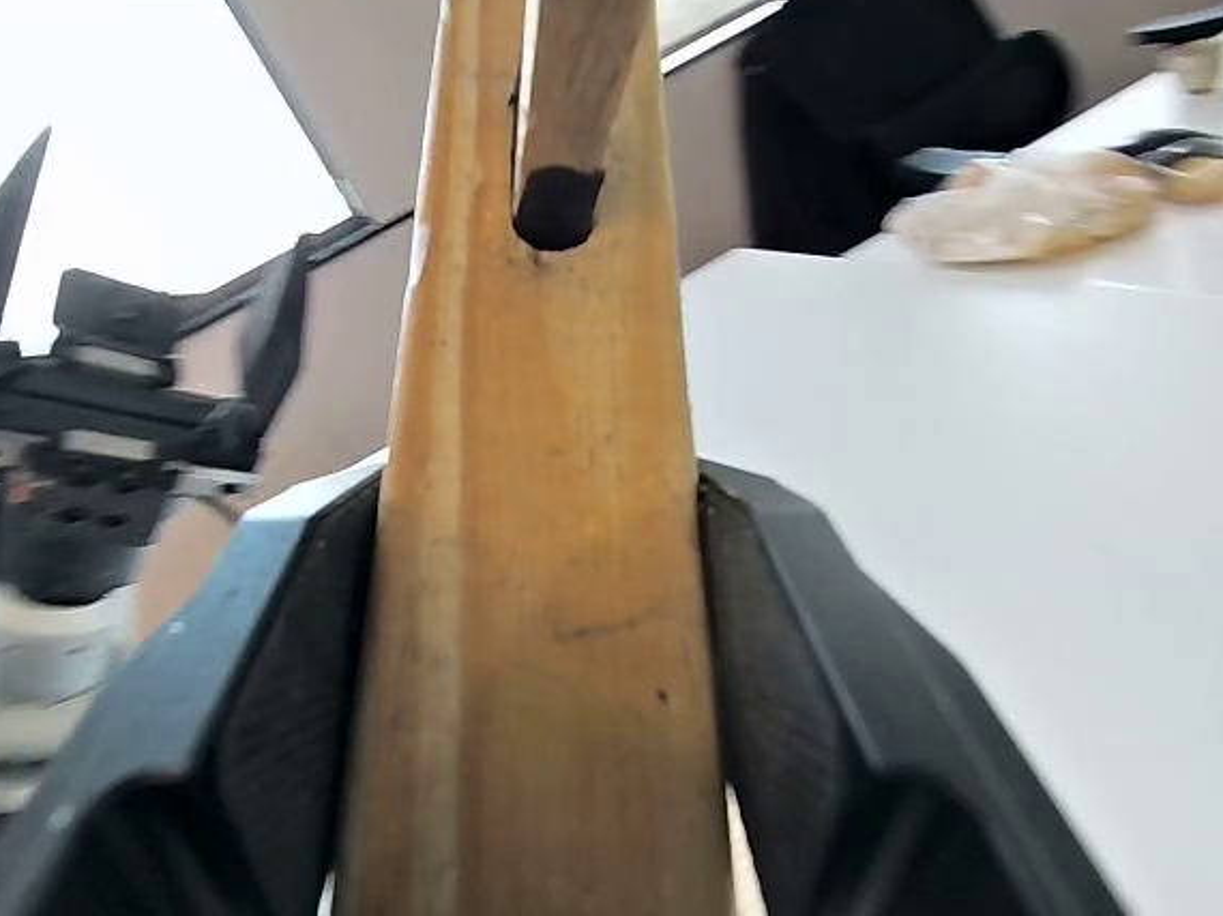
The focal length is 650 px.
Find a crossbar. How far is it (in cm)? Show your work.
Position in the image: (586, 37)
Opposite edges: (524, 54), (630, 73)
Apparent size = √((630 - 524)² + (73 - 54)²) = 108 px
Actual size ≈ 1.2 cm
Distance from the camera = focal length · actual size / apparent size = 650 · 1.2 / 108 = 7.2 cm
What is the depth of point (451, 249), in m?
0.094
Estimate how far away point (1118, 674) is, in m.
0.269
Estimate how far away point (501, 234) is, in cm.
9.5
